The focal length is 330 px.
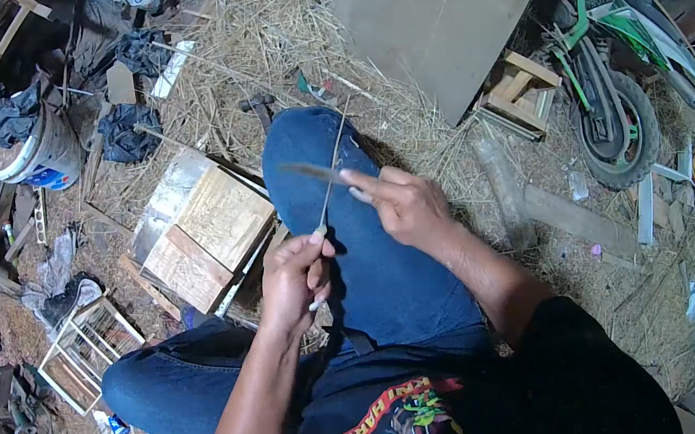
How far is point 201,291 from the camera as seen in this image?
65.8cm

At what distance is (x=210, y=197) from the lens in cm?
69.3

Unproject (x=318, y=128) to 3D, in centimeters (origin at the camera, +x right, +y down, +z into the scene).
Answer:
(-3.7, -11.7, 42.5)

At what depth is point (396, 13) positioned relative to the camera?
0.750 m

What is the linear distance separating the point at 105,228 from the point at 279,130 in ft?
2.848

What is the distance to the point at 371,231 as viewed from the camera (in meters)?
0.411

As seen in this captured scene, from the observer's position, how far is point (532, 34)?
3.024ft

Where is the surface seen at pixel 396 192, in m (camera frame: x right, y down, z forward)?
(0.057, -0.029, 0.385)

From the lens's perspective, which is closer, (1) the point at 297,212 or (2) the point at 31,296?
(1) the point at 297,212

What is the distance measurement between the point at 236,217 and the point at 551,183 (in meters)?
0.920

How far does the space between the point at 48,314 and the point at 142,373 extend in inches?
31.43

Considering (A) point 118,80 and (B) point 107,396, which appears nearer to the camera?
(B) point 107,396

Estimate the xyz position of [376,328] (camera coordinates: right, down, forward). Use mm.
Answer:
(44, 155, 447)

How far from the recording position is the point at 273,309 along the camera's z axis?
35.0 centimetres

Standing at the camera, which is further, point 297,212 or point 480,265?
point 297,212

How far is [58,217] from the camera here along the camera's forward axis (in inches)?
36.09

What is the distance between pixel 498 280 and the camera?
363mm

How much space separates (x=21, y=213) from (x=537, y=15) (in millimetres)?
2139

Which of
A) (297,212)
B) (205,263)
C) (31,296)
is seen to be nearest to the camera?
(297,212)

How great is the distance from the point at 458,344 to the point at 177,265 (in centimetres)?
58.8

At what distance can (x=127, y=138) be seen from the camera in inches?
34.32

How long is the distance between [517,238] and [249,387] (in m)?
0.805

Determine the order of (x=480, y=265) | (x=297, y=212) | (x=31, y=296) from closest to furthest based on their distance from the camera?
(x=480, y=265) < (x=297, y=212) < (x=31, y=296)
